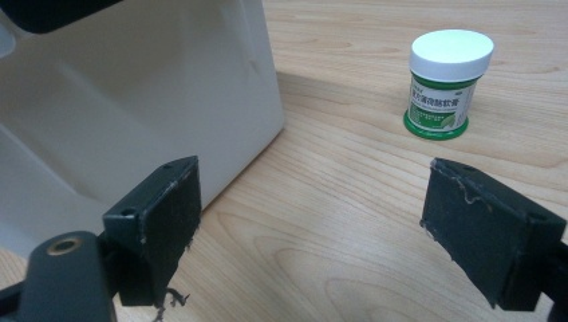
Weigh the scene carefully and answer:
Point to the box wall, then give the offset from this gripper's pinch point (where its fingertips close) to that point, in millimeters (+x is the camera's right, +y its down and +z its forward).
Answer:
(133, 101), offset (-70, -31, 6)

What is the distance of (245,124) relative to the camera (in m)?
0.179

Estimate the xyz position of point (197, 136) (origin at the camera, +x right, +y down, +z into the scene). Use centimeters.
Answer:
(-4.5, -1.3, 15.3)

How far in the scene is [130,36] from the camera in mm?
109

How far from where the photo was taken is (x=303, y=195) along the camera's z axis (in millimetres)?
175

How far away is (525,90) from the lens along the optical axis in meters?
0.205

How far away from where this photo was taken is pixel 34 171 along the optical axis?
100 millimetres

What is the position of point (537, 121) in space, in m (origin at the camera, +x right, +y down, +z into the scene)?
(0.161, -0.025, 0.182)

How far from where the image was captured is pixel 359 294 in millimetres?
129

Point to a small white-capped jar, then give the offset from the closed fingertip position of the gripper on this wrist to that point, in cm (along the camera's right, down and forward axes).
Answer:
(445, 83), offset (8.1, -4.9, 4.8)

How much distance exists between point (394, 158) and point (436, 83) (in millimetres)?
49

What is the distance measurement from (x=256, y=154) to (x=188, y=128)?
6.1cm

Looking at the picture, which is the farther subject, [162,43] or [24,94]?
[162,43]

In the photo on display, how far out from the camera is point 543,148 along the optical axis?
0.168 m

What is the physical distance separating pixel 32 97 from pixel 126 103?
0.030m

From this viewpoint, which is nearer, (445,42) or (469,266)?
(469,266)

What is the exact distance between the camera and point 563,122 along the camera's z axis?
0.178 meters

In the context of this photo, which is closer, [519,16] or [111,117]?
[111,117]

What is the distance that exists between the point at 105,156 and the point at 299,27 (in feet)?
1.006
